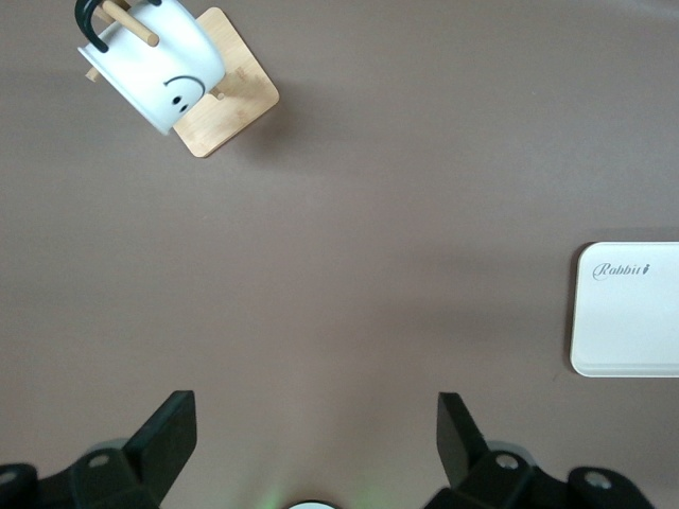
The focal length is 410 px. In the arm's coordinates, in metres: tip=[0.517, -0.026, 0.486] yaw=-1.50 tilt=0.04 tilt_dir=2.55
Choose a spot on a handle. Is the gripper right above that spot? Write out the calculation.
Handle: at (86, 20)
Where the gripper would land: (344, 261)
Error right in the image ≈ -0.182 m
Error up in the image ≈ 0.225 m
Image right, in the arm's axes = (cos(yaw), sin(yaw)) = (cos(-1.50), sin(-1.50)) = (0.071, -0.997)
Image up, in the arm's axes = (-sin(yaw), cos(yaw)) = (0.997, 0.071)
Move = error right * image right + error up * image up = -0.182 * (0.071, -0.997) + 0.225 * (0.997, 0.071) = (0.211, 0.197) m
New position = tip + move = (0.517, -0.026) + (0.211, 0.197) = (0.728, 0.171) m
Distance to move = sqrt(0.211^2 + 0.197^2) = 0.289 m
Lined up (within 0.02 m)? 0.289 >= 0.02, so no
